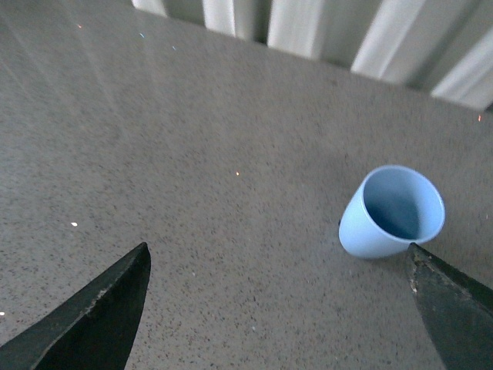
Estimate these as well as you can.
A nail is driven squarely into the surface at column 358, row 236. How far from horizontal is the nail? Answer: 7°.
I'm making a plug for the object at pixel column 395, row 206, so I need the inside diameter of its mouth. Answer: 7.5cm.
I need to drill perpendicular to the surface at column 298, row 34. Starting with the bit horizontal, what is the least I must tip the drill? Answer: 7°.
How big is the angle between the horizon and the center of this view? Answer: 60°.
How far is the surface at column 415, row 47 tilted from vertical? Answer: 5°.
